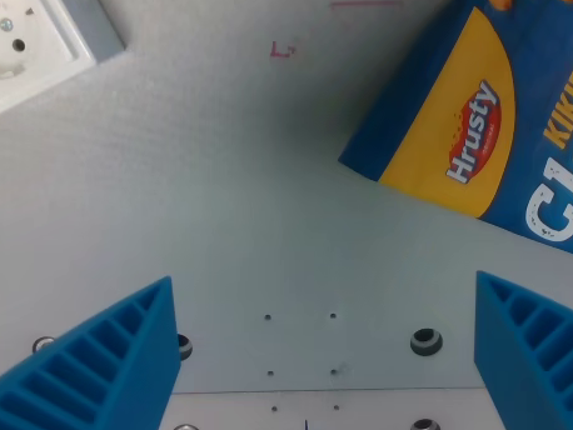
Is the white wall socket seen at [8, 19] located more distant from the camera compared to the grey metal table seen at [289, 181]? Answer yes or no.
no
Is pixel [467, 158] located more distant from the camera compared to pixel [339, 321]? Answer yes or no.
no
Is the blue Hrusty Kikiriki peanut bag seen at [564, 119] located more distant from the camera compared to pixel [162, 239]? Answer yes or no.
no
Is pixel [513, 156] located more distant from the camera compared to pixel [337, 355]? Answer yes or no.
no
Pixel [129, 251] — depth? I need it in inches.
19.3 inches
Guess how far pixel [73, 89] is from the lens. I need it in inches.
17.6 inches
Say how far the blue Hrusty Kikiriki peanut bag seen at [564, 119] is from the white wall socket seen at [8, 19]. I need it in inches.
11.3 inches
